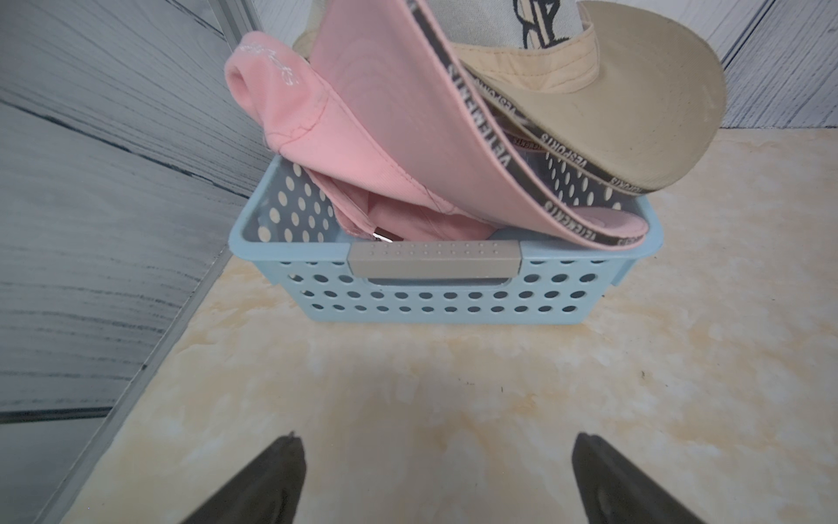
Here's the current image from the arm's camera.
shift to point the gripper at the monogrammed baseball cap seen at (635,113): right by 11.6 centimetres / up by 9.1 centimetres
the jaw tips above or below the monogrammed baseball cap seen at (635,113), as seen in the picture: below
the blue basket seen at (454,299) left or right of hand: right
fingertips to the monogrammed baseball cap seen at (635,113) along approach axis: 12.4 centimetres
